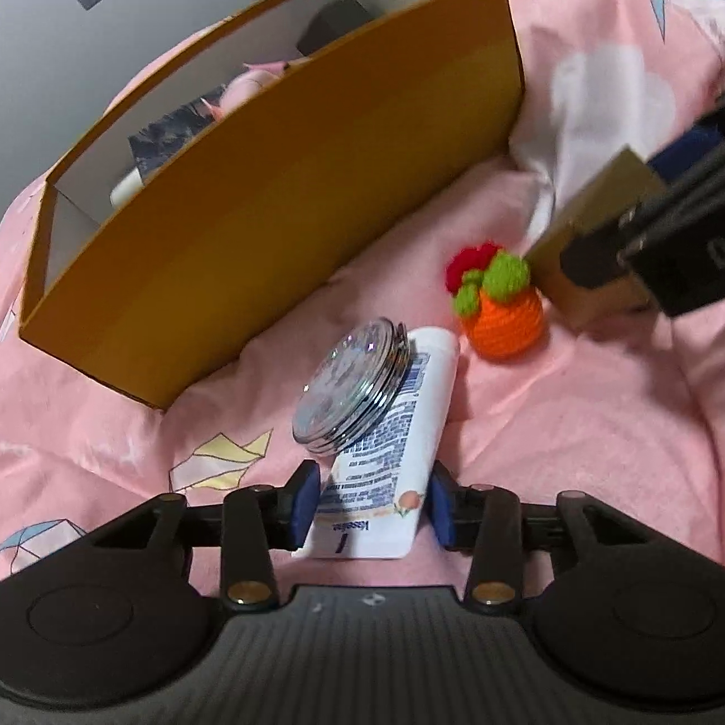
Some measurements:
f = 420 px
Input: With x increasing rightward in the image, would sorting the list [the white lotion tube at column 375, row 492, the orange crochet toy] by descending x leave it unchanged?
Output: no
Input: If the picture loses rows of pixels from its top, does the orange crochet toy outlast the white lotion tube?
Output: no
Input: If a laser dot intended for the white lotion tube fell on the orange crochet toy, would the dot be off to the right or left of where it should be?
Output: right
